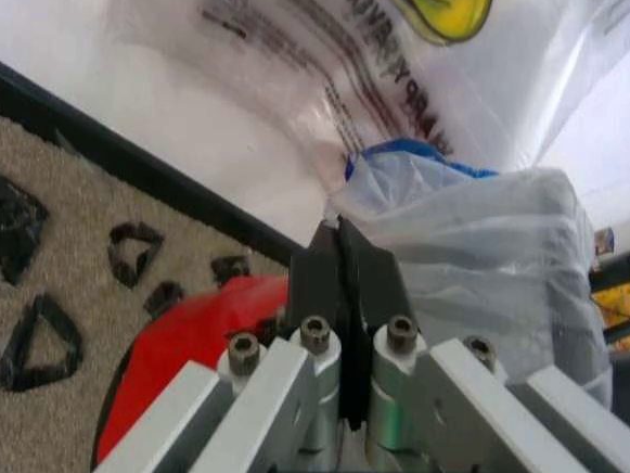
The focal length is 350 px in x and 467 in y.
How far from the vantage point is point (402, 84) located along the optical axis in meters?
0.294

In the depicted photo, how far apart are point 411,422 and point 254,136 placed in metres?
0.316

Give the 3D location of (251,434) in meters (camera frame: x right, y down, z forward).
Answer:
(-0.011, 0.026, 0.062)

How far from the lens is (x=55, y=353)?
319 mm

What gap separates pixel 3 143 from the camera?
329mm

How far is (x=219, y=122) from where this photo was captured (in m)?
0.357

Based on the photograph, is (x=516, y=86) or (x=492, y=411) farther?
(x=516, y=86)

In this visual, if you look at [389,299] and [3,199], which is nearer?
[389,299]

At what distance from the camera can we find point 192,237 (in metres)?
0.459

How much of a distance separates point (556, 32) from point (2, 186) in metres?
0.466

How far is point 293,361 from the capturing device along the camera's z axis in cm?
7.8

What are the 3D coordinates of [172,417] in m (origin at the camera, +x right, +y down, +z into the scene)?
(-0.028, 0.026, 0.068)

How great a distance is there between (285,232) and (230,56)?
9.69 inches

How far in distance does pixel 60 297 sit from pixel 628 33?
497mm

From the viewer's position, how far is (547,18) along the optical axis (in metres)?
0.240

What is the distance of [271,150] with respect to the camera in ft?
1.270

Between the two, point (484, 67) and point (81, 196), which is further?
point (81, 196)

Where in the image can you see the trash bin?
[195,348]
